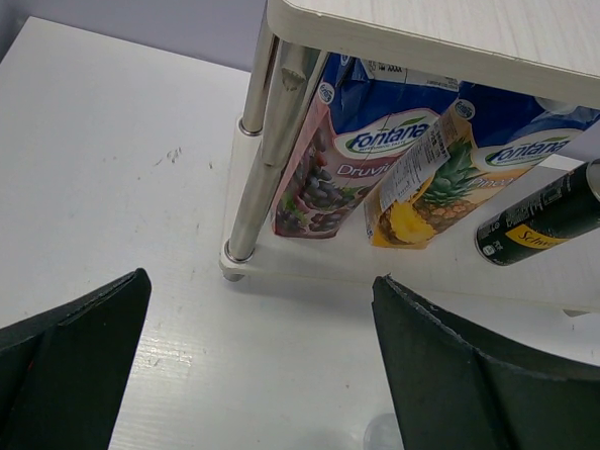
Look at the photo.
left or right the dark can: right
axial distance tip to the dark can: 16.7 cm
